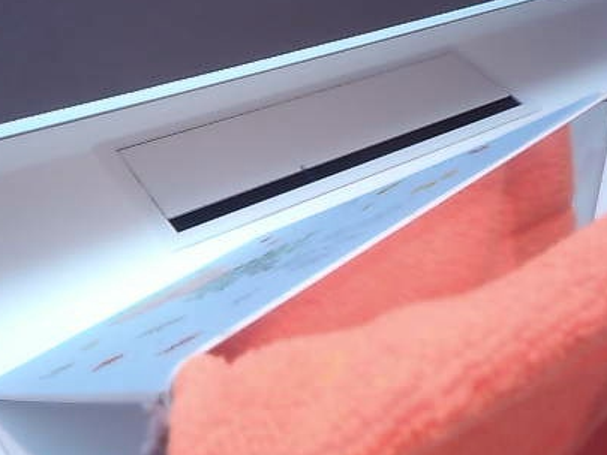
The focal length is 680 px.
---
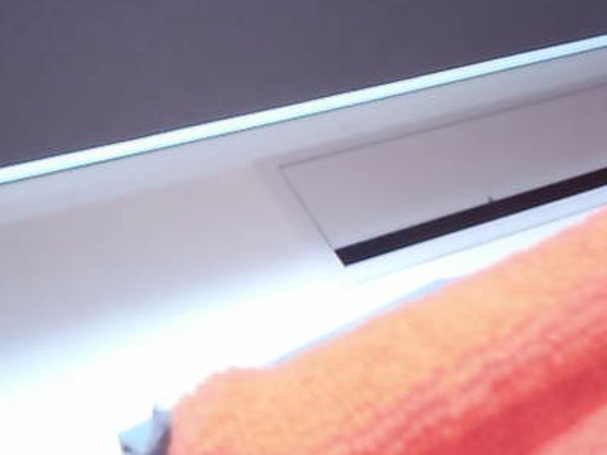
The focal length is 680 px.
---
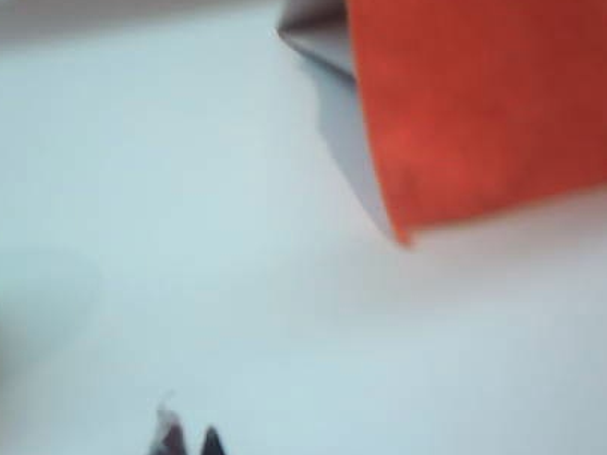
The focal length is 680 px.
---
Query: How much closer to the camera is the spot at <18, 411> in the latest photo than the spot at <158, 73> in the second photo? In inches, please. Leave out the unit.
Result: 6.3
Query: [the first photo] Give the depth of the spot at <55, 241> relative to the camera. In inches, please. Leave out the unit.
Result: 17.1
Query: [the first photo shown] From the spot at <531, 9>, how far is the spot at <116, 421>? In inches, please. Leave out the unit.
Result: 27.1
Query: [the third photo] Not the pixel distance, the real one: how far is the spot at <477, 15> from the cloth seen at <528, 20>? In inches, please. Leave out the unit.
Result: 1.0
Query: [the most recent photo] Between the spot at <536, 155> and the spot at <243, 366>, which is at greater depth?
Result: spot at <536, 155>
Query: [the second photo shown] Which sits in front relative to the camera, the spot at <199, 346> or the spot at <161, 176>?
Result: spot at <199, 346>
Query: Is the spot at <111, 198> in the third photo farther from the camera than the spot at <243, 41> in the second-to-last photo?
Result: No
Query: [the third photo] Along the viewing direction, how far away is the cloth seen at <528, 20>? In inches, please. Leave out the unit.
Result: 11.6
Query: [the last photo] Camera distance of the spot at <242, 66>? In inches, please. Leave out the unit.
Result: 17.7
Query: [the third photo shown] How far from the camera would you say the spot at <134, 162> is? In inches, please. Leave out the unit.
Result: 14.4
